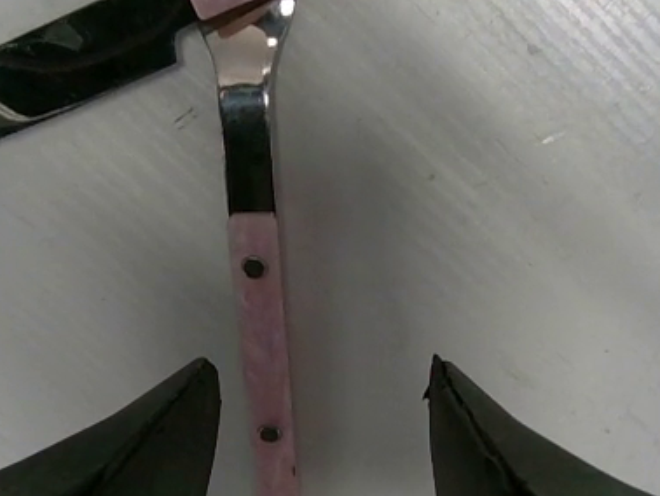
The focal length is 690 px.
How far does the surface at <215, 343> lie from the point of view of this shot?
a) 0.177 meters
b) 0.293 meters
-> a
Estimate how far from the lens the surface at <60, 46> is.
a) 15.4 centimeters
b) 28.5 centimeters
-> a
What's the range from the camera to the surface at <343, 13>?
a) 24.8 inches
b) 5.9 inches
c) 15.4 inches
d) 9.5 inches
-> b
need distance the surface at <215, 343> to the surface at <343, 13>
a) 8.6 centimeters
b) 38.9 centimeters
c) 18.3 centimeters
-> a
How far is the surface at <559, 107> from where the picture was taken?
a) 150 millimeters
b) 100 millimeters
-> a
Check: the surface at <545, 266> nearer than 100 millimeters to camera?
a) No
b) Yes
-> a
